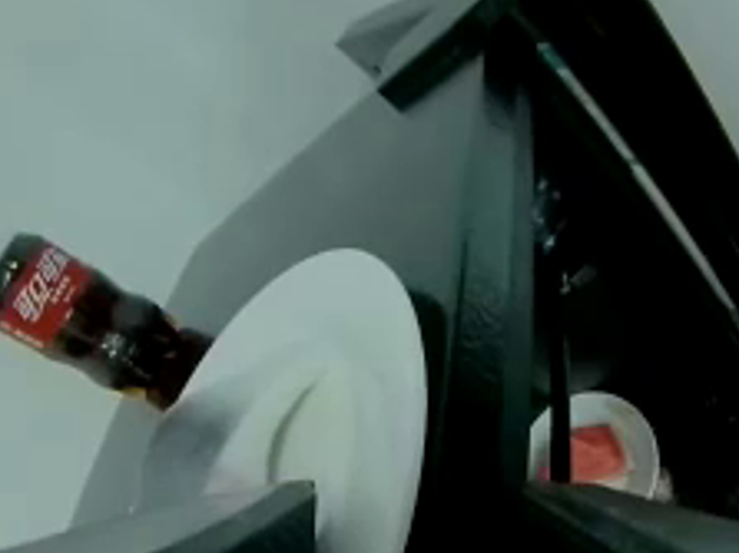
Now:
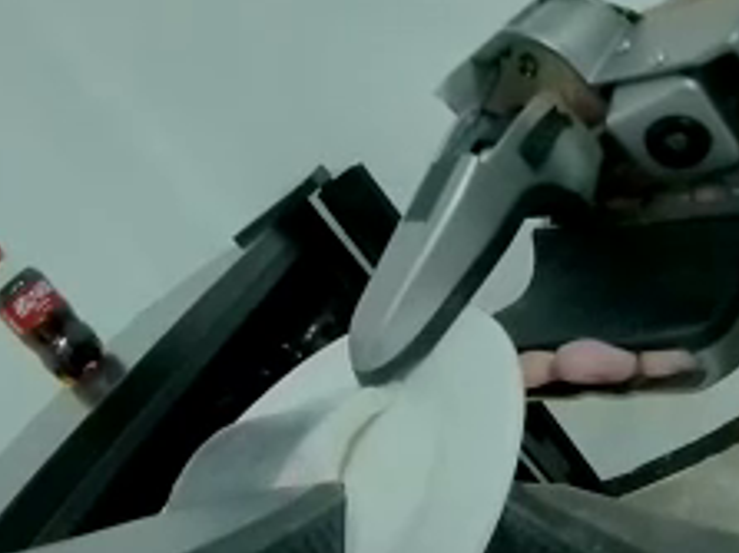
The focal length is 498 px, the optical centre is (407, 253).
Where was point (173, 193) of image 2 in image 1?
[179, 81]
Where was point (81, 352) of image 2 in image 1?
[148, 343]
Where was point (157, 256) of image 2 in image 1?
[177, 169]
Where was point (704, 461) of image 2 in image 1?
out of view
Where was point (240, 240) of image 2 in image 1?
[387, 91]
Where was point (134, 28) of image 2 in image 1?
out of view
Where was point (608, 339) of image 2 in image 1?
moved
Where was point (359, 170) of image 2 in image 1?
out of view
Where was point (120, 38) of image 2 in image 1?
out of view
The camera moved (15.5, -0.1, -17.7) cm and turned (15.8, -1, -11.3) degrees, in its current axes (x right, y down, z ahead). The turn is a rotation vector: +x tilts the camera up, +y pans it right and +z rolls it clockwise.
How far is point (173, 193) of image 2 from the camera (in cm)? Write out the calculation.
Match in image 1: (179, 81)
Lens distortion: too large to triangulate
Depth by eye ≈ 80.9 cm
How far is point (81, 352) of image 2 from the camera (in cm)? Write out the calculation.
Match in image 1: (148, 343)
Lens distortion: too large to triangulate
Depth by eye ≈ 43.5 cm
